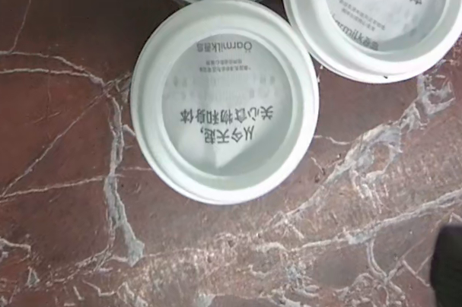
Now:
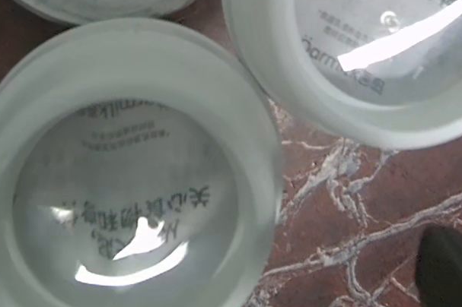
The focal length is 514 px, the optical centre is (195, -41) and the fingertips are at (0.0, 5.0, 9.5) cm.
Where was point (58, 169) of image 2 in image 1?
[182, 89]
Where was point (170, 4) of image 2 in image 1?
out of view
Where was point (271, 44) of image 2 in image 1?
[312, 12]
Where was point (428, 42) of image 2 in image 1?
[403, 21]
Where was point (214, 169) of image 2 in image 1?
[276, 94]
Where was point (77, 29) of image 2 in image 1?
[198, 1]
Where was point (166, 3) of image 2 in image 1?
out of view
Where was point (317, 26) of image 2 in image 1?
[338, 7]
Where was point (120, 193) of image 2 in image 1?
[220, 101]
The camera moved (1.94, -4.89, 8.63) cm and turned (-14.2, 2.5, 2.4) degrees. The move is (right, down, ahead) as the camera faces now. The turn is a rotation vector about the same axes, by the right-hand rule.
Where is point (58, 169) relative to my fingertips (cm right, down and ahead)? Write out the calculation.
Same point in image 1: (182, 89)
Lens distortion: small
Without the rotation = (182, 89) rotated by (14.2, -2.5, -2.4) degrees = (163, -40)
Shift in y = -40 - 169 = -209 px
Pixels from centre = -40 - (-41) = 1 px
Depth = (focal length * move down - pixels from centre * move ahead) / shift = (514 * (-4.89) - 1 * 8.63) / (-209) = (-2513.46 - 8.63) / (-209) = -2522.09 / (-209) = 12.1 cm
Right of the camera ~ -3.2 cm
Down from the camera ~ 4.7 cm
From the fingertips = (right, down, depth) - fingertips = (-3.2, 4.7, 12.1) - (0.0, 5.0, 9.5) = (-3.2, -0.3, 2.6) cm
Between the fingers? no
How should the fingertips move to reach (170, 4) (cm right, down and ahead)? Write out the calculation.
Same point in image 1: out of view, so can't triangulate
Depth by eye ~ 12.5 cm
Right of the camera = (x - centre x) * depth / focal length = (170 - 195) * 12.5 / 514 = -0.6 cm
Down from the camera = (y - centre y) * depth / focal length = (4 - (-41)) * 12.5 / 514 = 1.1 cm
From the fingertips = (right, down, depth) - fingertips = (-0.6, 1.1, 12.5) - (0.0, 5.0, 9.5) = (-0.6, -3.9, 3.0) cm
Between the fingers? no
